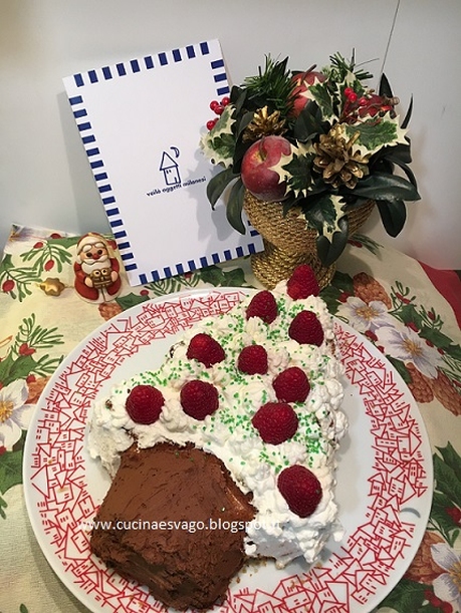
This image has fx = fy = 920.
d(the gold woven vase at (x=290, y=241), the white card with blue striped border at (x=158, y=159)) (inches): 6.1
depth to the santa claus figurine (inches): 36.1
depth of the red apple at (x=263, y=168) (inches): 32.3
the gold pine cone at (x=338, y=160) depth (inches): 31.9
